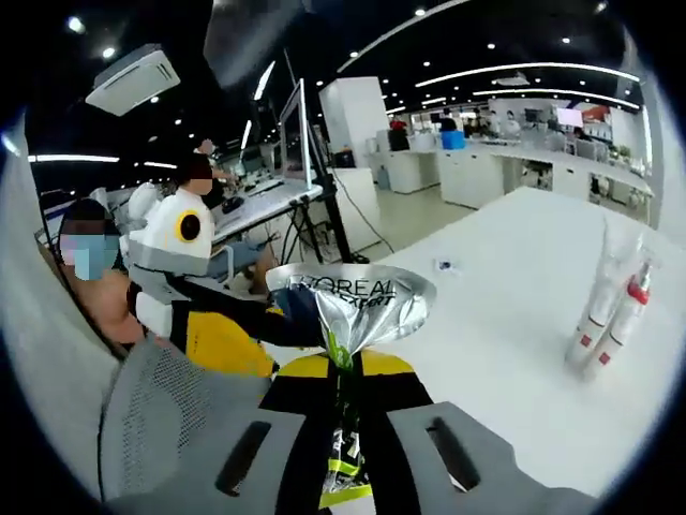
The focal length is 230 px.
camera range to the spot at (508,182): 236.1 centimeters
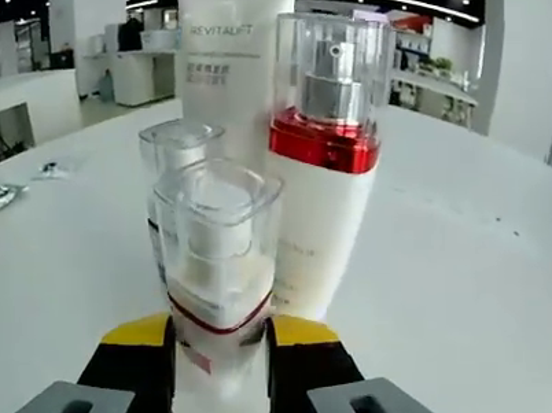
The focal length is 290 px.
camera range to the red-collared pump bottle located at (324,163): 8.9 centimeters
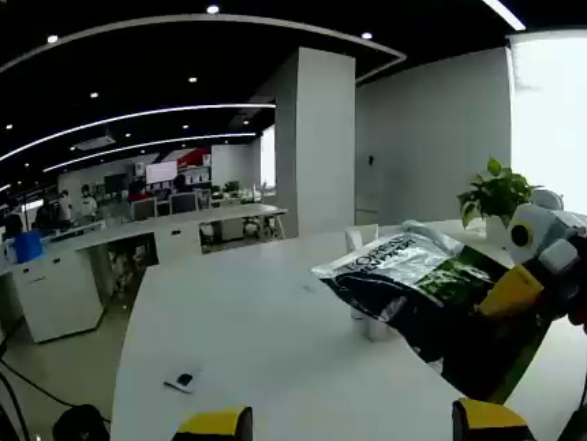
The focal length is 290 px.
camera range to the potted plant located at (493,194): 97.5 centimeters
